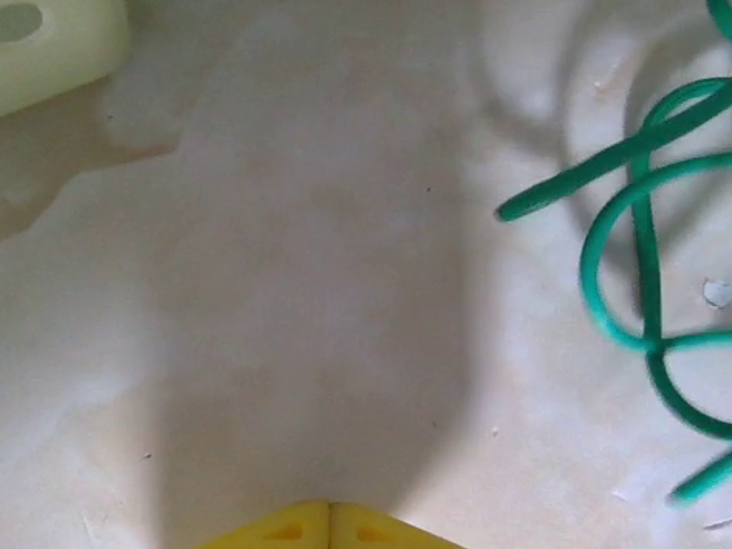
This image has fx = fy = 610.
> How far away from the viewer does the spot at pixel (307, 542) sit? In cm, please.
7.5 cm
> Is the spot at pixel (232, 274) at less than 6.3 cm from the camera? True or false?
false
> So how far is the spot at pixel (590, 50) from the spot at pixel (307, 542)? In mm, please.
104 mm
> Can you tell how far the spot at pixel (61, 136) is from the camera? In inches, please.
3.8 in
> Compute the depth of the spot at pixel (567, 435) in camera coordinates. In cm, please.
10.6 cm
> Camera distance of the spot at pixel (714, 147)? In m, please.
0.126 m
